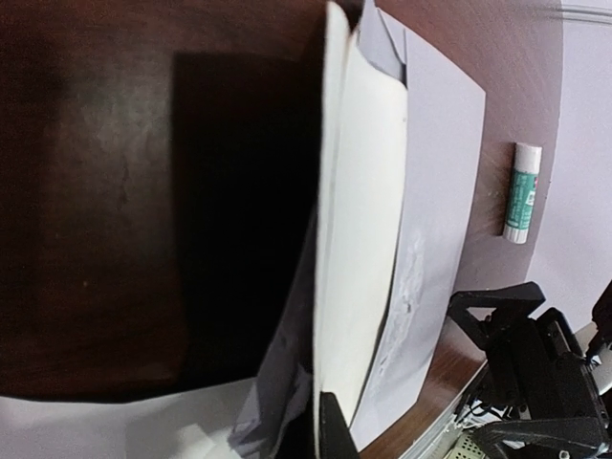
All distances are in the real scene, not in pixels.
direct distance pixel (x=353, y=253)–pixel (x=244, y=363) ... 48 millimetres.
real distance pixel (x=246, y=257) to pixel (x=513, y=277) ... 458 millimetres.
range to pixel (x=246, y=257) ... 78 millimetres.
range to pixel (x=244, y=363) ... 88 millimetres.
pixel (x=358, y=336) camera distance ... 120 millimetres.
pixel (x=390, y=186) range from camera ... 108 millimetres.
pixel (x=353, y=253) depth (from camera) ... 104 millimetres.
